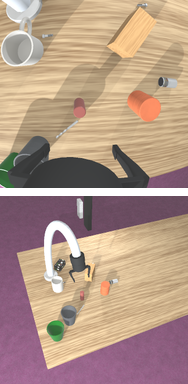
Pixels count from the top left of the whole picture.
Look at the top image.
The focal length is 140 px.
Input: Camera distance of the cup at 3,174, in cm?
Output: 29.5
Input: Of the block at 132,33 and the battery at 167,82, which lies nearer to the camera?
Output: block
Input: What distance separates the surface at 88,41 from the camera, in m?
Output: 0.306
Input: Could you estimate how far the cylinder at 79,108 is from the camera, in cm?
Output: 26.8
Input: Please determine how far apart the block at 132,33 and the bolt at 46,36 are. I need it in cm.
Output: 18.5
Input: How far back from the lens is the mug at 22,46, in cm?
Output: 28.4
